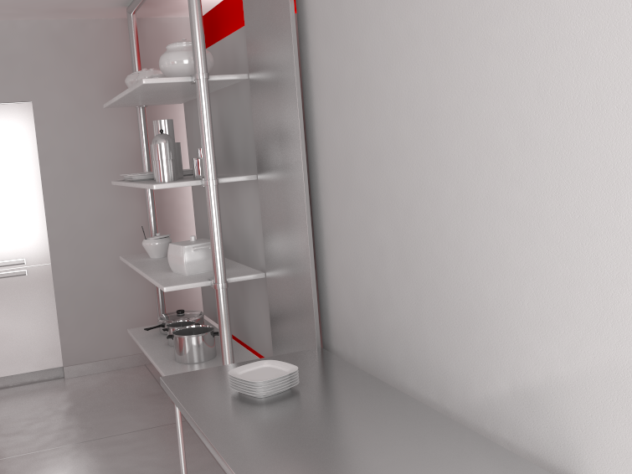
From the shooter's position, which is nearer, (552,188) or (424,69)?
(552,188)

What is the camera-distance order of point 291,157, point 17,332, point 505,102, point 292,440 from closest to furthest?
point 505,102, point 292,440, point 291,157, point 17,332

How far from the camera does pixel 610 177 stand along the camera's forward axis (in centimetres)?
169

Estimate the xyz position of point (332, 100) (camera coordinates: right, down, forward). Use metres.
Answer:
(0.07, -0.54, 2.96)

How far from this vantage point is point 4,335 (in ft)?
17.2

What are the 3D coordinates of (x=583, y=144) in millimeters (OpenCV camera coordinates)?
(618, -214, 1748)

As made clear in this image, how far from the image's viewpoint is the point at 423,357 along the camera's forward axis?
2.54 meters

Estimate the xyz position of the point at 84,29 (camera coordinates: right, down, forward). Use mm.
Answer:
(-1676, -1498, 5275)

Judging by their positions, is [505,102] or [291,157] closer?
[505,102]

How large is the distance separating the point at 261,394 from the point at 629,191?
1478 millimetres

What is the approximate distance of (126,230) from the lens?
18.1 ft

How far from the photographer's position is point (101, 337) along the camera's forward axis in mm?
5506

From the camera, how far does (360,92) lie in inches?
108

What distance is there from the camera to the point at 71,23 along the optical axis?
17.2 feet

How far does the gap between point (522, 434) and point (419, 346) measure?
0.54 metres

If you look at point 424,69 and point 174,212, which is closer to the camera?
point 424,69

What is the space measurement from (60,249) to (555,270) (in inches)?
167

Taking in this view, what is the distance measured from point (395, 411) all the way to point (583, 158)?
1063mm

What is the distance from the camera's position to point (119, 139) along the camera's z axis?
5.44 m

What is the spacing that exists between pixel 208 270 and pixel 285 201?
84 centimetres

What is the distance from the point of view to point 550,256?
1900 millimetres

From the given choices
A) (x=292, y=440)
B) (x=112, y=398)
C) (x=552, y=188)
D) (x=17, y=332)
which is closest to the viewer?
(x=552, y=188)

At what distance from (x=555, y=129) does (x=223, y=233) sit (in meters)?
3.05
